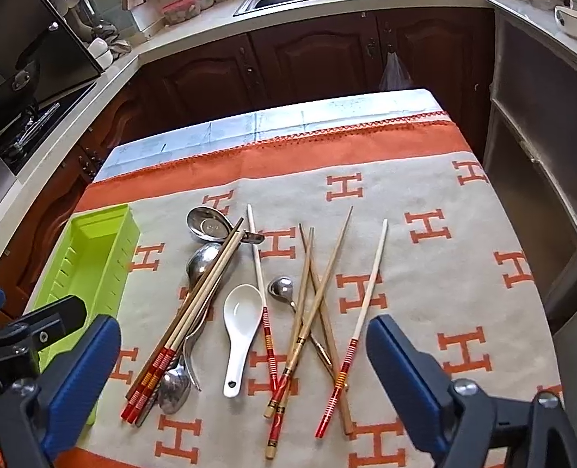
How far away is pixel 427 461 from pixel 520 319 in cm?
15.5

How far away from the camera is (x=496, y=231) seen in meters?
0.323

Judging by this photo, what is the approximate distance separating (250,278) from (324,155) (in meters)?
0.213

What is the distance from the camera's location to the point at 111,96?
71.7cm

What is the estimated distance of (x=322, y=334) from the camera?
29.8cm

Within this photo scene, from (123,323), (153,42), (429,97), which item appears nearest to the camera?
(123,323)

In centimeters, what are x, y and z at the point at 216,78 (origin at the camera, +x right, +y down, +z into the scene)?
(-20.7, -47.3, 91.6)

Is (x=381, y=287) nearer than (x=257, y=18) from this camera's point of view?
Yes

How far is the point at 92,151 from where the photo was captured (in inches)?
26.56

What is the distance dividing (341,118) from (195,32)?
1.986 feet

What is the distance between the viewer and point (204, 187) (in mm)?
475

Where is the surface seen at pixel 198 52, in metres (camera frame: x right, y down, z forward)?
(-0.251, -0.535, 0.850)

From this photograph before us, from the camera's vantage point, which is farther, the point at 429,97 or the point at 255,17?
the point at 255,17

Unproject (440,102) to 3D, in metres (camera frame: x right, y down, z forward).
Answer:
(0.501, -0.412, 0.933)

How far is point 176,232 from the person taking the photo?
1.401 feet

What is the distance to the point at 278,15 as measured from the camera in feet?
2.500

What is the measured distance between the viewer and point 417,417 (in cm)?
8.2

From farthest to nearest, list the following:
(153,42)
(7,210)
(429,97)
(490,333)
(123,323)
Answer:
(153,42) > (429,97) > (7,210) > (123,323) > (490,333)

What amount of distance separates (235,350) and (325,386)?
0.289 ft

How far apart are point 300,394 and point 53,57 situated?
107.9cm

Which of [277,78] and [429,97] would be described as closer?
[429,97]

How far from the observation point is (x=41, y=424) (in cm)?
5.6

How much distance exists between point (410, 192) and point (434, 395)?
13.41 inches
